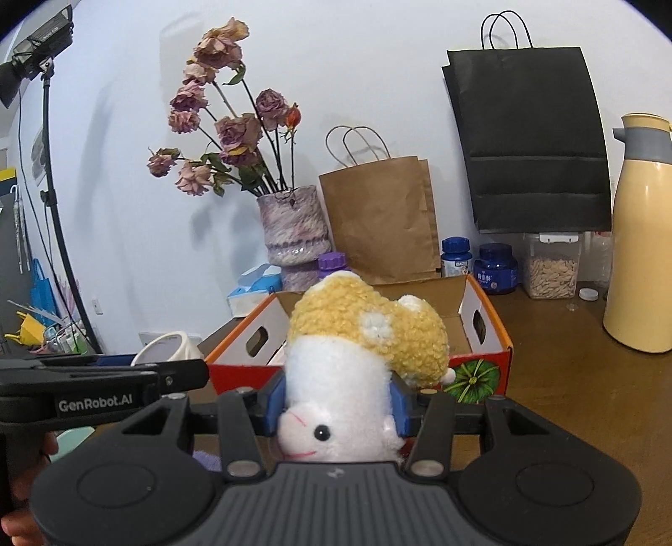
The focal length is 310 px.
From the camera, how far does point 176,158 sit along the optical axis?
0.57 metres

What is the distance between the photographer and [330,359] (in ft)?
0.40

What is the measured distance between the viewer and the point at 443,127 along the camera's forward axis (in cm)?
51.2

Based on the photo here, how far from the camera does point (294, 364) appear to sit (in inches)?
4.98

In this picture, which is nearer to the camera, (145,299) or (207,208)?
(207,208)

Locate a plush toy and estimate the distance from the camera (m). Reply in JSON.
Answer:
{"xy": [357, 357], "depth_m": 0.125}

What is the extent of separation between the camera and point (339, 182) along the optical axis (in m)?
0.57

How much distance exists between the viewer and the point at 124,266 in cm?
103.0

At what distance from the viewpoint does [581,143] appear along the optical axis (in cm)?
33.6

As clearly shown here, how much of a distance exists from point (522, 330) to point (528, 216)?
0.602 ft

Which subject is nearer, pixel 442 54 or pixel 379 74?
pixel 442 54

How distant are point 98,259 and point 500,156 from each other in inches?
59.12

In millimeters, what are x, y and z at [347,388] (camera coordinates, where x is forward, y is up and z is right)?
(113, -31, 4)

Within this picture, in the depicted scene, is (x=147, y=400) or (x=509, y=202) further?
(x=509, y=202)

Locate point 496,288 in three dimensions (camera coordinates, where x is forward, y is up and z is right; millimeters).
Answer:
(520, 27, 292)

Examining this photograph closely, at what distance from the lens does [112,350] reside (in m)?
1.36

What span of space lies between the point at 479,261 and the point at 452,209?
0.12 m

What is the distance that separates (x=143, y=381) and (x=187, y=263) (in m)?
0.89
